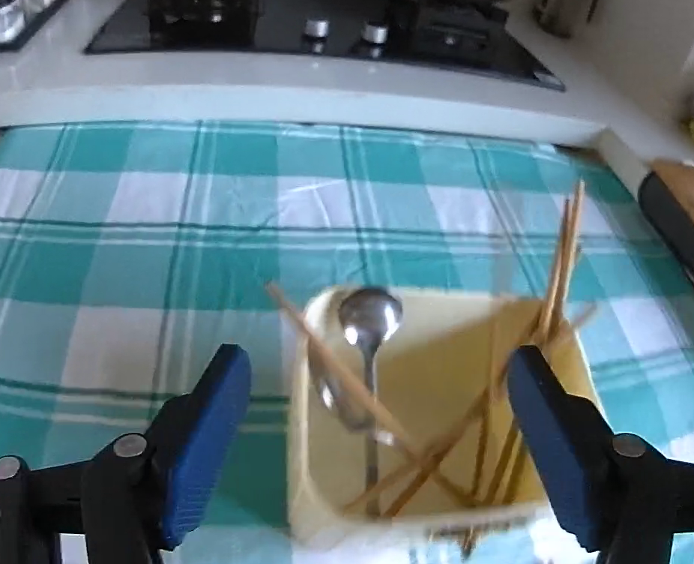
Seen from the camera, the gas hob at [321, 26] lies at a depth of 0.581 meters.
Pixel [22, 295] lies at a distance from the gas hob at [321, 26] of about 0.512 meters.
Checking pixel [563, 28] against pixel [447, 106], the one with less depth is pixel [447, 106].
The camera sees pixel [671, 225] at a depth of 0.507 meters.
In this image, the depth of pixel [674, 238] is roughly 0.504 meters.
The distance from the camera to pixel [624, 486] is 0.068 meters.
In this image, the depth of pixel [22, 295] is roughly 0.337 meters.
